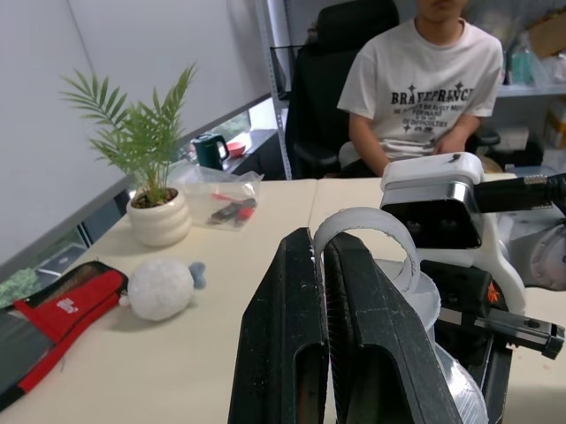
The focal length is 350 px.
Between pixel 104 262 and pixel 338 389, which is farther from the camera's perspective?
pixel 104 262

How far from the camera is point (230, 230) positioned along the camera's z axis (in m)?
0.591

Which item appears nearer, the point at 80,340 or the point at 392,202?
the point at 392,202

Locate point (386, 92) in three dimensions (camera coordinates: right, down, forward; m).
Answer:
(0.321, -0.388, 1.081)

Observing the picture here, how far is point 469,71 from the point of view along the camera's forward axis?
3.396ft

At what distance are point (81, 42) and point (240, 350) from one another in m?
0.906

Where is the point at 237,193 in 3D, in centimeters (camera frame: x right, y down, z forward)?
(-8.5, -4.2, 65.8)

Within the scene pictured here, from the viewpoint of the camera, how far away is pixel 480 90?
1.067 metres

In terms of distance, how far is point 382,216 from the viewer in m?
0.094

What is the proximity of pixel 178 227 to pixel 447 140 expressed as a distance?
844 millimetres

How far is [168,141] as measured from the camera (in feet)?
1.745

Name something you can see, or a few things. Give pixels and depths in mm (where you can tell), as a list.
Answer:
- white ring (367, 231)
- person (424, 79): 1049 mm
- white fluffy ball (161, 288): 403 mm

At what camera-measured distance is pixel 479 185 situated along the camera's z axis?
6.03 inches

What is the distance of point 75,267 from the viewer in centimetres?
52.8

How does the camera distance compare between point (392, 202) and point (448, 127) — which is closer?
point (392, 202)

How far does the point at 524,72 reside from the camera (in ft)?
4.334

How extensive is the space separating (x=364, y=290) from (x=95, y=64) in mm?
907

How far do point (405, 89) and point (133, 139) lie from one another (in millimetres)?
871
